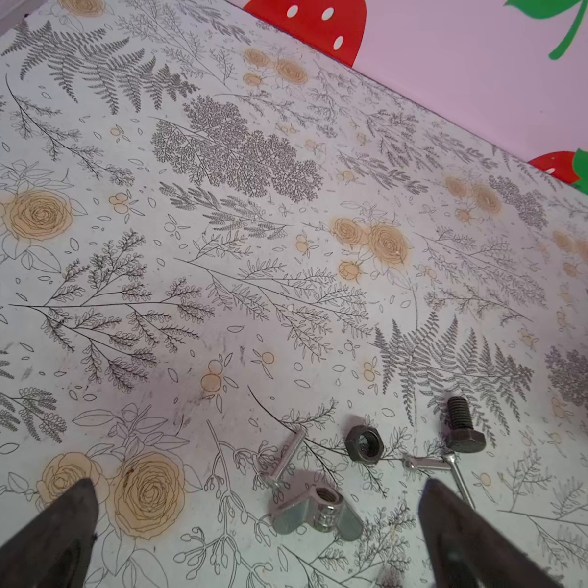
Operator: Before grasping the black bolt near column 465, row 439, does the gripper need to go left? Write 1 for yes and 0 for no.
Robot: 0
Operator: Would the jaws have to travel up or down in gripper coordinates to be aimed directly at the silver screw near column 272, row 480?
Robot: down
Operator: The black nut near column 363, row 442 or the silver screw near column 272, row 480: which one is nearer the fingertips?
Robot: silver screw
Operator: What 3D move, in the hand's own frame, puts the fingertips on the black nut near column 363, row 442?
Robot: 6.6 cm to the right, 8.7 cm down, 9.4 cm forward
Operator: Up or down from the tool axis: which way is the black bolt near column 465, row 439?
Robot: down
